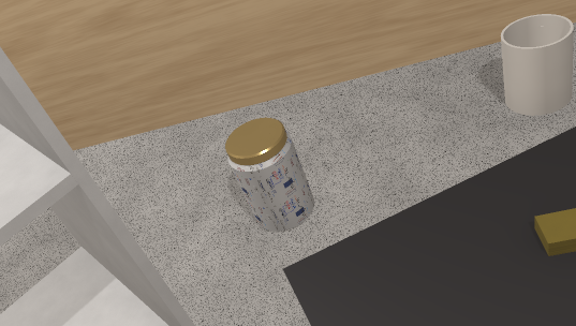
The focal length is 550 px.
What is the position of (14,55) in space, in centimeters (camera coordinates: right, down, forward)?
(-51.5, -20.4, 100.7)

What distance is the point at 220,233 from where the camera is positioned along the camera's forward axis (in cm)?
75.4

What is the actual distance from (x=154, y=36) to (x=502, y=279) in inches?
27.36

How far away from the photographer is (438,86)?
0.860 m

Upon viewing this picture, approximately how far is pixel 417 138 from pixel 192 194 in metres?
0.338

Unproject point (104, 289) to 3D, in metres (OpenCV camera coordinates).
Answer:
(-0.247, 0.170, 0.720)

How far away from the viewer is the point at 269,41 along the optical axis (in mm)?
981

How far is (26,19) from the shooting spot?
96.1 cm

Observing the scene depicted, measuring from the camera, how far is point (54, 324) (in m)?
0.697

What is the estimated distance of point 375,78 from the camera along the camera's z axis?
3.039 ft

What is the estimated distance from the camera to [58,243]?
2.777 ft

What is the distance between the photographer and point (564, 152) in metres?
0.684

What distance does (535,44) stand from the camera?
76.4cm

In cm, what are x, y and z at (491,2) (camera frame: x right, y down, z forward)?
(32.2, -25.5, 93.2)
